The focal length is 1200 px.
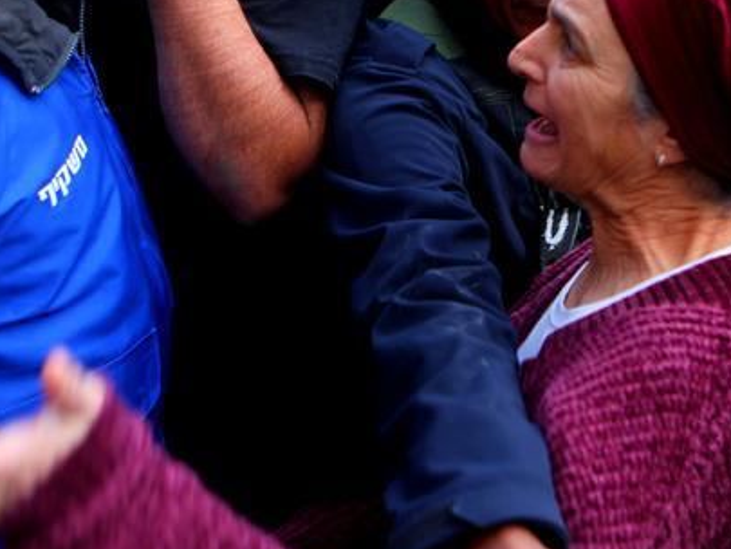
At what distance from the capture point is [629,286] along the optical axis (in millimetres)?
1418

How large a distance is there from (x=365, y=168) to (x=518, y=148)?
302 mm

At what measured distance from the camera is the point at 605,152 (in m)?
1.44

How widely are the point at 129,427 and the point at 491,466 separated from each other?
0.37m

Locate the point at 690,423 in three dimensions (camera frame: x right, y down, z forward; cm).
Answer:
(32, 15, 123)

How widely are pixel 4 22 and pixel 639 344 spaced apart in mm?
837

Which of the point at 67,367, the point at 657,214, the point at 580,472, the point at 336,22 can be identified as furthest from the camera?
the point at 336,22

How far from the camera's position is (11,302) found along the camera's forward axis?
145 cm

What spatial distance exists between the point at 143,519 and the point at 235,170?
715 mm

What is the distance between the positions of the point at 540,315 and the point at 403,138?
0.29 m

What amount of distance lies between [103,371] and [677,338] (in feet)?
2.42

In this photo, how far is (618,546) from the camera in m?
1.19

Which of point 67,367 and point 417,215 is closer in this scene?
point 67,367

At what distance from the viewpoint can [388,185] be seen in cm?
153

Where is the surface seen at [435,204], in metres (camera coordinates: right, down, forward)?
(0.09, -0.09, 1.50)

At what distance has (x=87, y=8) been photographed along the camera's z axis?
193cm

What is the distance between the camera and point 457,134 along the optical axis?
5.47ft

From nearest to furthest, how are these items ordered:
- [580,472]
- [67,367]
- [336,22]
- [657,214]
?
1. [67,367]
2. [580,472]
3. [657,214]
4. [336,22]

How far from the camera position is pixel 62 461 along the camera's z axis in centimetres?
98

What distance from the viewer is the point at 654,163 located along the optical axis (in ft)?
4.69

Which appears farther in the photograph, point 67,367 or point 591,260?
point 591,260

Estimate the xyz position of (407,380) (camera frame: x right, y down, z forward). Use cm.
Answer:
(4, 11, 133)
